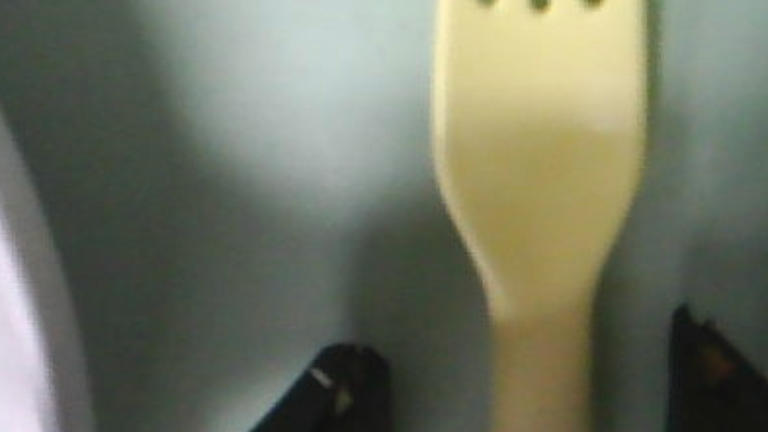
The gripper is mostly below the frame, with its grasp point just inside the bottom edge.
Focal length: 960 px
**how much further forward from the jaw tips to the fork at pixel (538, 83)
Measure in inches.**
0.4 in.

